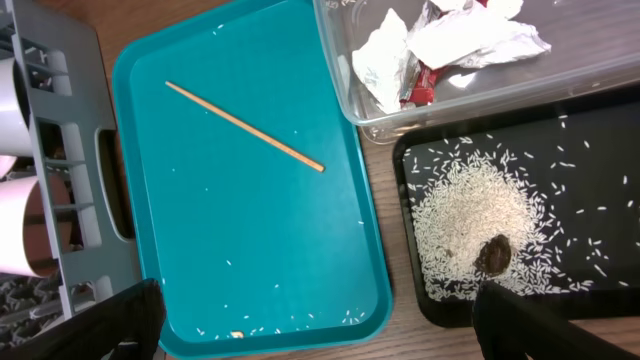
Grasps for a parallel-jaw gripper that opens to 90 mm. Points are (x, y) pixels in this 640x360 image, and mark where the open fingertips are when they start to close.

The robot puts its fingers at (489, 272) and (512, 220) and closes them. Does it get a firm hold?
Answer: No

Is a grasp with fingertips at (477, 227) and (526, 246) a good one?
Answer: No

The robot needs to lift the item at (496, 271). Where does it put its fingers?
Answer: [[470, 246], [518, 265]]

